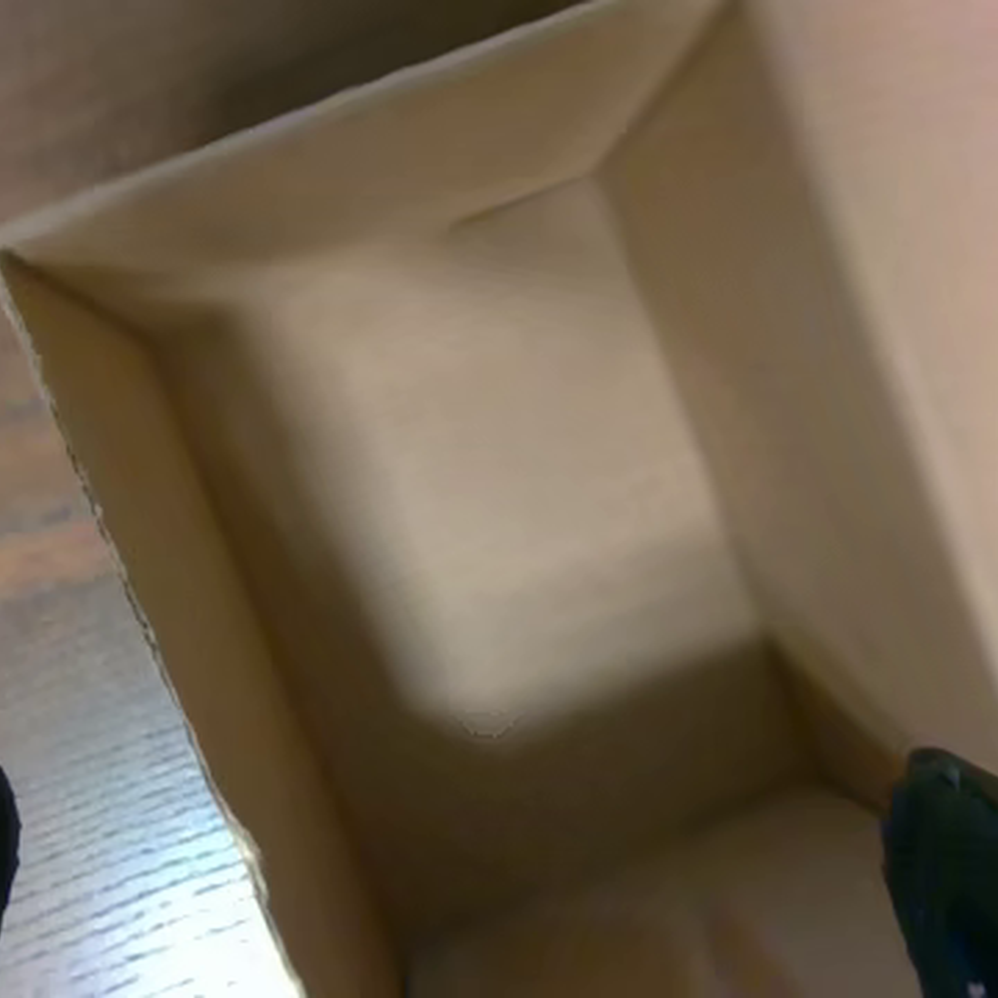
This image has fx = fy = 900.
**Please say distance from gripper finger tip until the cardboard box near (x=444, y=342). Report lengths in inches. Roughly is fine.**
About 7 inches from the cardboard box near (x=444, y=342).

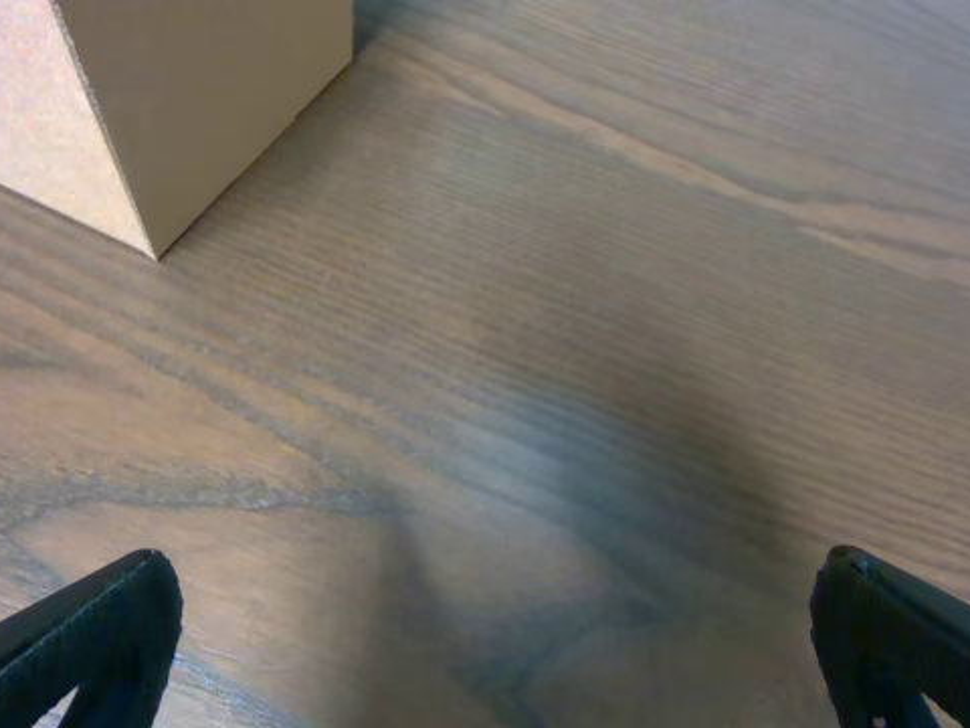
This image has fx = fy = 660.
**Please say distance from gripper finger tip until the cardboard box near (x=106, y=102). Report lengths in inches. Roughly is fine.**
About 6 inches from the cardboard box near (x=106, y=102).

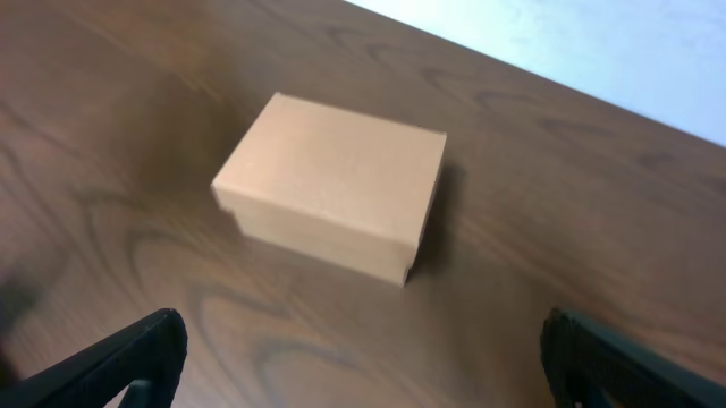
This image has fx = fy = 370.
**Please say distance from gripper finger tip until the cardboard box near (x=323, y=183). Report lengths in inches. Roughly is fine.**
About 10 inches from the cardboard box near (x=323, y=183).

